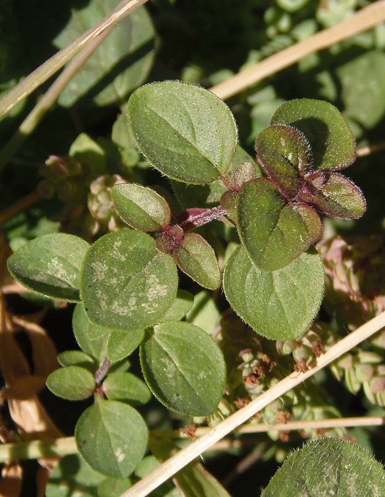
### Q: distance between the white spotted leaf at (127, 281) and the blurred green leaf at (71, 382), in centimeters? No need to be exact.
3

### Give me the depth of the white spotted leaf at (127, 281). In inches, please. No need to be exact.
5

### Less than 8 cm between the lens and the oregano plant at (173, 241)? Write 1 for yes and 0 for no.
0

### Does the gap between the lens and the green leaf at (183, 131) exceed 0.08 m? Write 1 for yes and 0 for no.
1

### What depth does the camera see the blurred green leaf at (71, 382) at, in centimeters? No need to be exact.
15

